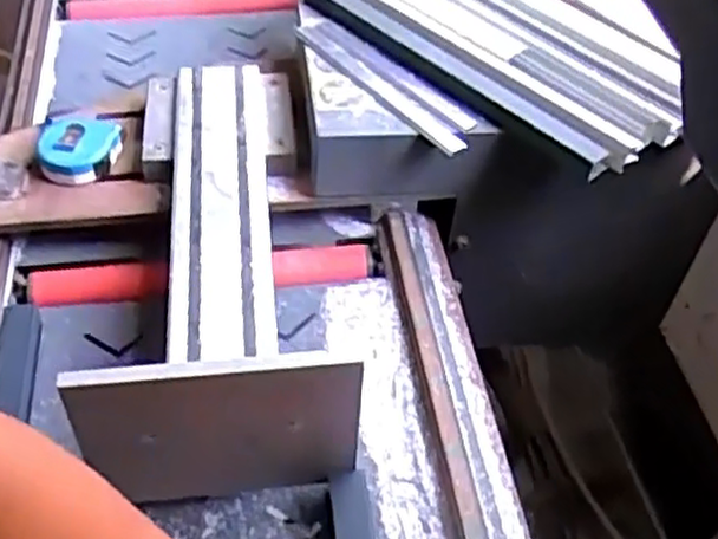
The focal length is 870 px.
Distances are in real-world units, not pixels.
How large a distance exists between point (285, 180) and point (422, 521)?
327 mm

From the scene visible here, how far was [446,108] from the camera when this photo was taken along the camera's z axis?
2.588 feet

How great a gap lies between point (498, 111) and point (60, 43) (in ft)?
1.887

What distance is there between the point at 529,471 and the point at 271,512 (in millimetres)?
819

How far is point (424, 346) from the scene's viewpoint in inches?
28.47

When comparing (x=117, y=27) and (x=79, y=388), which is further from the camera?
(x=117, y=27)

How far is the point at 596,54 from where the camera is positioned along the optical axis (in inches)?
31.85

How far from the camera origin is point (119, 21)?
106.6 cm

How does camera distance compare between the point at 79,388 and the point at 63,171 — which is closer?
the point at 79,388

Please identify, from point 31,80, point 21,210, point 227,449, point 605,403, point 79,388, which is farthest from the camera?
point 605,403

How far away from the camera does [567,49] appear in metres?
0.827

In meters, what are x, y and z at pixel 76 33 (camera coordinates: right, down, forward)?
(-0.348, -0.290, 1.047)

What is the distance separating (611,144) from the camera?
0.736 meters

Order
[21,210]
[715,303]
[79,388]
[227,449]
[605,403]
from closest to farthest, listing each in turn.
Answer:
[79,388], [227,449], [21,210], [715,303], [605,403]

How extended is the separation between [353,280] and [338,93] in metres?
0.173

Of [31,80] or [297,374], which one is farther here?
[31,80]

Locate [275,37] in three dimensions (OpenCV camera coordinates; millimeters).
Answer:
(-102, -286, 1055)

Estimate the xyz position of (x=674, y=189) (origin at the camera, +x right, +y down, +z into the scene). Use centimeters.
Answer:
(29.6, -7.5, 82.5)

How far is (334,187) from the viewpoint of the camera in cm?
80.8

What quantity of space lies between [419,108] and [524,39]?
14.1cm

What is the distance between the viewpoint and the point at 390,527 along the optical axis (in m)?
0.641

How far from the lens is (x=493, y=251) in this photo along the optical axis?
0.881 m

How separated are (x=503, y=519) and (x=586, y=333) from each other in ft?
1.265
